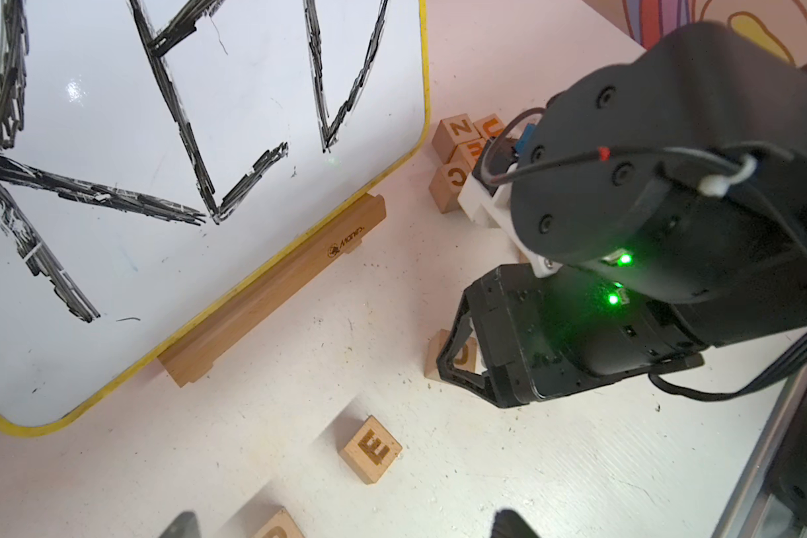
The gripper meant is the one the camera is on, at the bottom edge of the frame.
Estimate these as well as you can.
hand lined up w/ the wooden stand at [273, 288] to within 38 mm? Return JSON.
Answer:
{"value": false}
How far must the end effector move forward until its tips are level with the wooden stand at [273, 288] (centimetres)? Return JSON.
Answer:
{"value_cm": 20.7}
